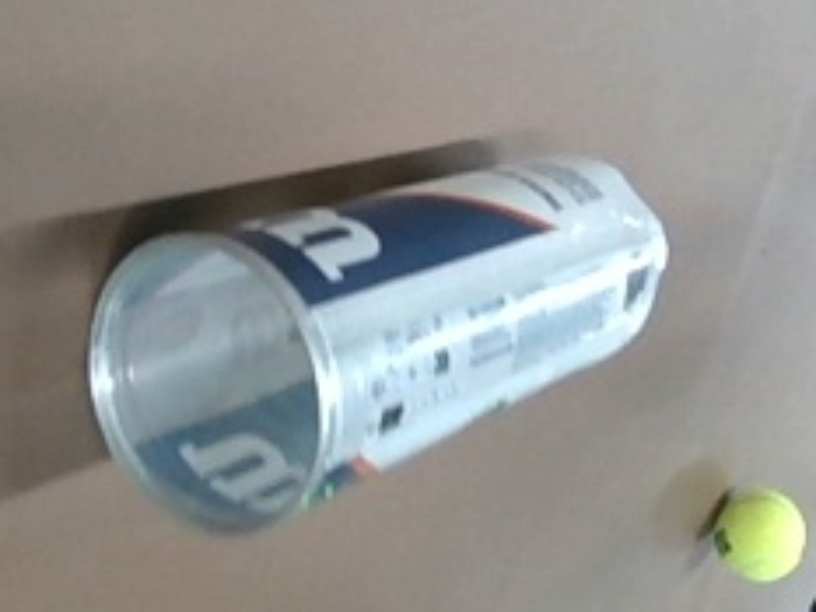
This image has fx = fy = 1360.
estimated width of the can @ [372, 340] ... 7.1 centimeters
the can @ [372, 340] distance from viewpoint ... 33.6 centimeters
